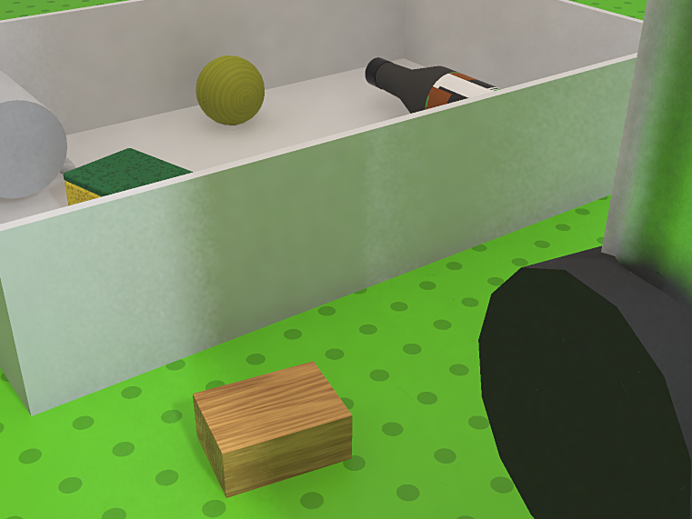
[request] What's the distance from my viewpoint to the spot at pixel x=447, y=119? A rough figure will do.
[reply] Approx. 62 cm.
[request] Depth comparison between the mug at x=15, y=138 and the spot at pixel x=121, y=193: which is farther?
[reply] The mug at x=15, y=138.
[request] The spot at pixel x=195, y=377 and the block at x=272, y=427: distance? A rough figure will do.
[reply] Approx. 10 cm.
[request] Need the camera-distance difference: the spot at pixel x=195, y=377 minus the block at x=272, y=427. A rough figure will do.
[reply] Approx. 9 cm.
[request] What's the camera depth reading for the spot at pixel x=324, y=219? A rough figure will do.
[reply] Approx. 59 cm.
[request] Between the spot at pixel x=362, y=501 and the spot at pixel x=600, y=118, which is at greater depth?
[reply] The spot at pixel x=600, y=118.
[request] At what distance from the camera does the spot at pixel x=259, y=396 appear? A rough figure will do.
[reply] Approx. 49 cm.
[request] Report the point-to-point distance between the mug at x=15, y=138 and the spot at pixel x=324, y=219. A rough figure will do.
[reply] Approx. 28 cm.
